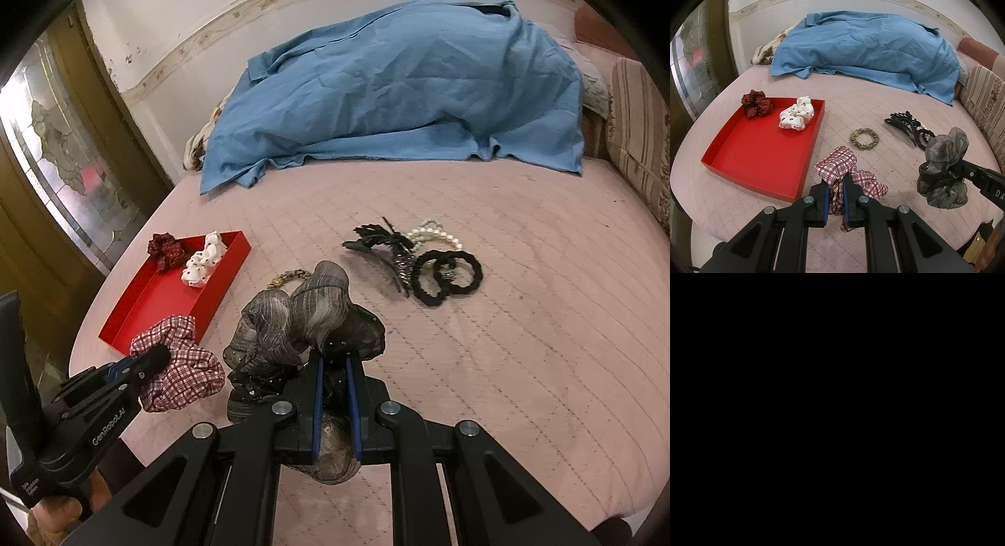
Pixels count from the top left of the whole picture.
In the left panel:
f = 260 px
Q: What is the true 3D distance from the spot at pixel (339,170) to the black scrunchie located at (448,277)? Answer in cm. Reply in plain English.
A: Straight-line distance, the spot at pixel (339,170) to the black scrunchie located at (448,277): 34 cm.
Q: Which lies at the greater depth: the grey-brown scrunchie located at (302,332) or the black scrunchie located at (448,277)? Use a full sentence.
A: Of the two, the grey-brown scrunchie located at (302,332) and the black scrunchie located at (448,277), the farther is the black scrunchie.
Q: Estimate depth: the spot at pixel (339,170). Answer in cm. Use a full sentence.
A: From the lens, the spot at pixel (339,170) is about 48 cm away.
Q: If I drew a straight line from the spot at pixel (308,269) to the grey-brown scrunchie located at (302,332), how long would it be? Answer in cm. Use a full sentence.
A: A straight line from the spot at pixel (308,269) to the grey-brown scrunchie located at (302,332) would be 22 cm long.
Q: what depth is the spot at pixel (498,181) at
Answer in cm. Use a full sentence.
A: Judging by eye, the spot at pixel (498,181) is 33 cm from the camera.
